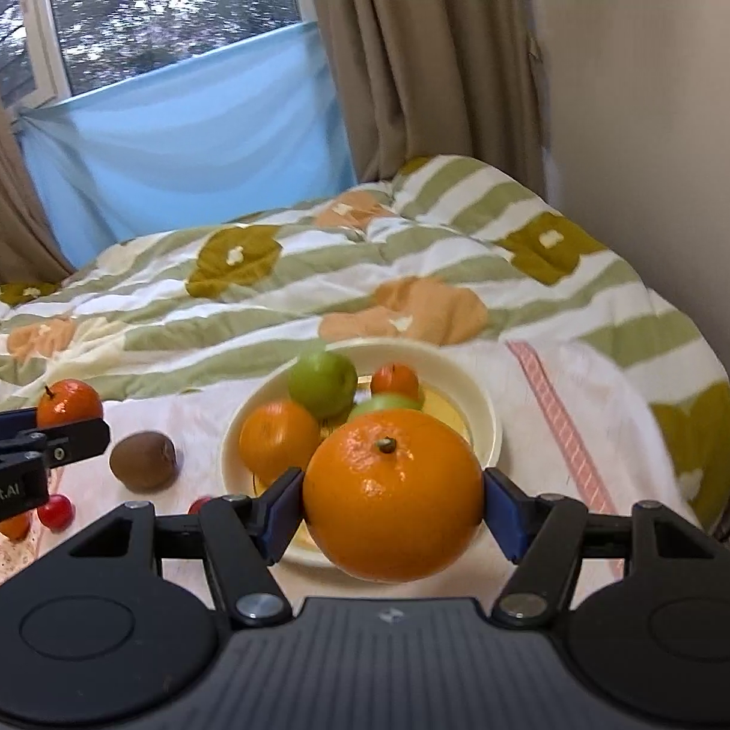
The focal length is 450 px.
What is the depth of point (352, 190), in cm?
124.0
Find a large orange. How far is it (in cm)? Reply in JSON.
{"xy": [395, 483], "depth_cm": 11.5}
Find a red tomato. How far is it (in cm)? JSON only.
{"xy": [57, 514], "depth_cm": 29.9}
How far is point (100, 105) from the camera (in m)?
1.096
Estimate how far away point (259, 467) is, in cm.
29.2
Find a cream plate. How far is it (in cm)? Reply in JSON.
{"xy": [455, 397], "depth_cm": 34.3}
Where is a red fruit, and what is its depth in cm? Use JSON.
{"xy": [68, 399], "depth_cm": 17.6}
